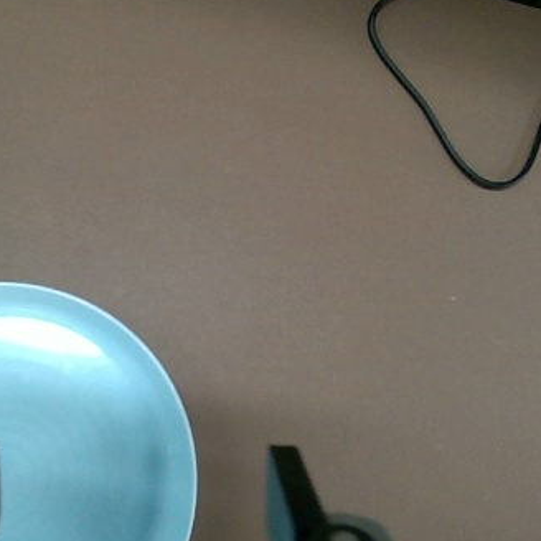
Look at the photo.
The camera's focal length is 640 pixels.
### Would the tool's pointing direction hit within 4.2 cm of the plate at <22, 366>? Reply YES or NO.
NO

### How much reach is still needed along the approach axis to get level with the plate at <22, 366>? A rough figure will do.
approximately 6 in

